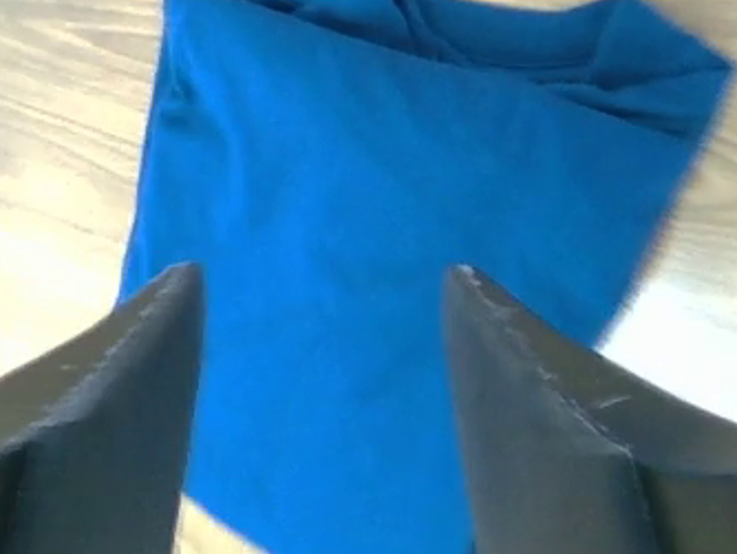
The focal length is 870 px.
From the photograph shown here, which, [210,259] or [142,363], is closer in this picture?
[142,363]

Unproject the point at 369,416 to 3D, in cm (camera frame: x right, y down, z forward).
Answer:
(0.0, 4.6, 30.4)

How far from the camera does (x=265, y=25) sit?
293 mm

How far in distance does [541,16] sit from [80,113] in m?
0.218

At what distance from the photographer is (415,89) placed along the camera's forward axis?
0.889 feet

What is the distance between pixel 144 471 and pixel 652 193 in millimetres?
188

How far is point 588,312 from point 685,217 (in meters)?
0.051

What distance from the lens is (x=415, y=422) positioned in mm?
297

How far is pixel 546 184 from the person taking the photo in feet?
0.846

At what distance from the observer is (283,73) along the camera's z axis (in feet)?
0.953

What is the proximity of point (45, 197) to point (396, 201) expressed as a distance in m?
0.204

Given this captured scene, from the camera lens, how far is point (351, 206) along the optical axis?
11.39 inches

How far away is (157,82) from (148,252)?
71 millimetres

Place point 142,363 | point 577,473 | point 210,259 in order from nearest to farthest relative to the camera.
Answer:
point 577,473 → point 142,363 → point 210,259

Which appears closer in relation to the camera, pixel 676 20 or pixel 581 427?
pixel 581 427

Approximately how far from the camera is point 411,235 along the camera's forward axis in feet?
0.922

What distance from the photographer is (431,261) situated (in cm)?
27.9

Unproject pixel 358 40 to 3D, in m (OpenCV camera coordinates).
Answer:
(-0.004, -0.082, 0.283)

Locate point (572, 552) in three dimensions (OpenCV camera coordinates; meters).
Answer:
(0.018, 0.024, 0.080)

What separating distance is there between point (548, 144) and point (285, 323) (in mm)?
118

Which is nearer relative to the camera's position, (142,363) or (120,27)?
(142,363)

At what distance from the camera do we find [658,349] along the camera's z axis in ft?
0.951

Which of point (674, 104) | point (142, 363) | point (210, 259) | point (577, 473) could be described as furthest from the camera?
point (210, 259)
